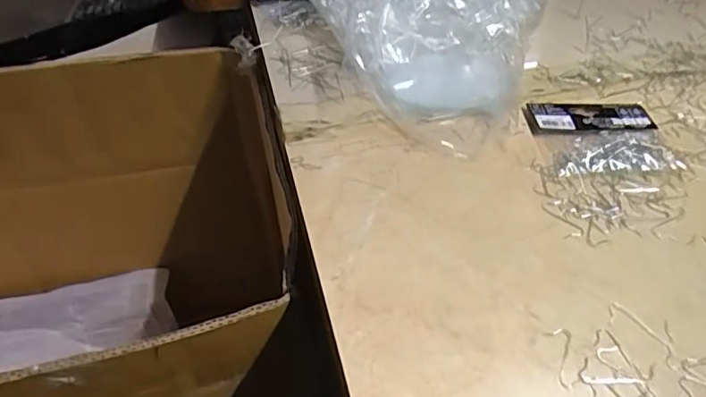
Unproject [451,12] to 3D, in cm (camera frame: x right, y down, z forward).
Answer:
(8.9, -16.8, 50.6)

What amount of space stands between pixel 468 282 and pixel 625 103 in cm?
25.1

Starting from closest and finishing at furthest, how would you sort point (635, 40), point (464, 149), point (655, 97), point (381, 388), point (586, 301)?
point (381, 388)
point (586, 301)
point (464, 149)
point (655, 97)
point (635, 40)

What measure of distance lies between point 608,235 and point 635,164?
2.95 inches

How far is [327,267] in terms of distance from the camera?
360 millimetres

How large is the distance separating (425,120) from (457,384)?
239 millimetres

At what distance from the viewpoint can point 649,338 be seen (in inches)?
12.66

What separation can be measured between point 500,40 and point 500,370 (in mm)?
319

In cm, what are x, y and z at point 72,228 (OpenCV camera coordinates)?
(-36.9, 3.9, 73.7)

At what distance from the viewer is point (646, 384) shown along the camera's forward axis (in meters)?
0.301

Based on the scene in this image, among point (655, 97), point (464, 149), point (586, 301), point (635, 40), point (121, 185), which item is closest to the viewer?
point (586, 301)

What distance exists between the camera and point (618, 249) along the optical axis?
37.2 centimetres

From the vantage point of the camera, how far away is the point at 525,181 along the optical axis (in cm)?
41.7

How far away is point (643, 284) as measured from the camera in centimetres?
34.9

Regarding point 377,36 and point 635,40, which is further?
point 635,40

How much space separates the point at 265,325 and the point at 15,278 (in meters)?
0.541

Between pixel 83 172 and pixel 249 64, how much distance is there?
10.53 inches

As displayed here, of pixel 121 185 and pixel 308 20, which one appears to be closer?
pixel 308 20

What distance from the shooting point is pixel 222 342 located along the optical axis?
1.273 feet

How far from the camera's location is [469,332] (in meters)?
0.326

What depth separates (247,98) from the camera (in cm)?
67.5

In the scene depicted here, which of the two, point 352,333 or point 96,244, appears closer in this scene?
point 352,333

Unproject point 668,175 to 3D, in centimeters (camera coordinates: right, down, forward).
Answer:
(23.6, -1.7, 41.7)
